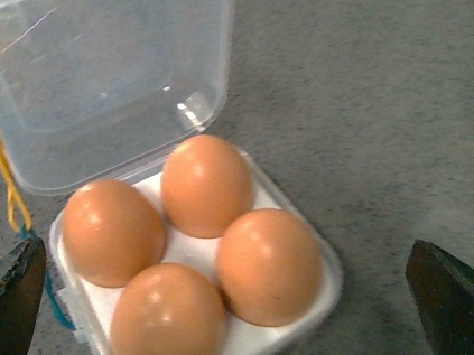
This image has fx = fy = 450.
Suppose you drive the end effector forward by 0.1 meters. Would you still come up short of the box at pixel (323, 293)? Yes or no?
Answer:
No.
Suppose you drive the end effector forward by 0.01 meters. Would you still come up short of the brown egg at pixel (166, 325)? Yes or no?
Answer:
Yes.
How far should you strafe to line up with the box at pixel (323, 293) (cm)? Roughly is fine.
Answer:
5 centimeters right.
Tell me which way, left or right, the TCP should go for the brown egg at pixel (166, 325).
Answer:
Left.
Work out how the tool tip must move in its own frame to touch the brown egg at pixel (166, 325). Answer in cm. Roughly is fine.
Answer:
1 centimeter left, 5 centimeters down, 2 centimeters forward.
